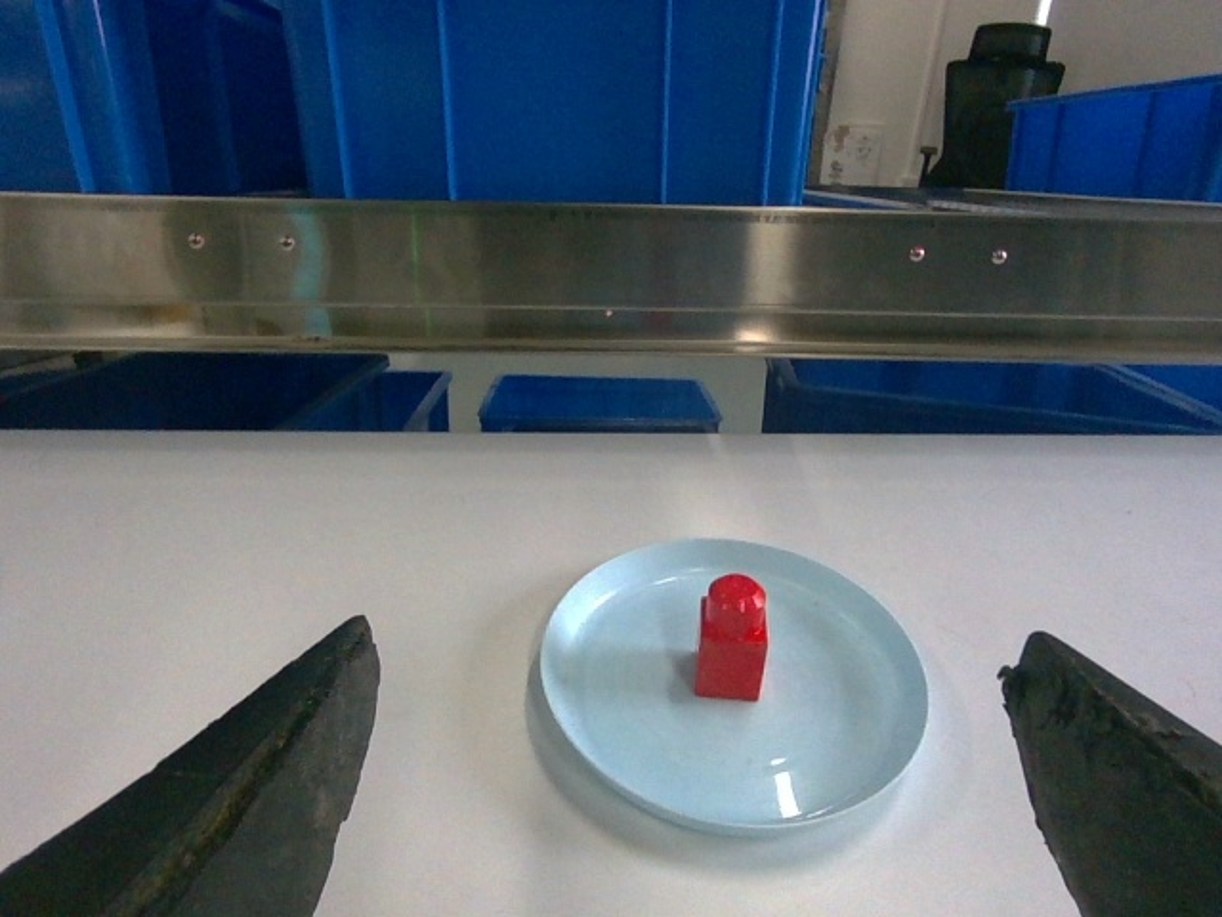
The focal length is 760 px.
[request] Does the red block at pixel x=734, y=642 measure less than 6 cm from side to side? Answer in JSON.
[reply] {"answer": true}
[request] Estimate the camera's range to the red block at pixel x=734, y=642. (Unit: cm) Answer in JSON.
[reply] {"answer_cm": 34.6}
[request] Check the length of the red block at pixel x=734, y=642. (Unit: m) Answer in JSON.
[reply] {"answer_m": 0.060}
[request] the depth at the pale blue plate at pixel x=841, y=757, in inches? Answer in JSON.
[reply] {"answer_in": 13.2}
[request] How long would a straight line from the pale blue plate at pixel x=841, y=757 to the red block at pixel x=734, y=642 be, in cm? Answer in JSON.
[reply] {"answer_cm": 6.7}
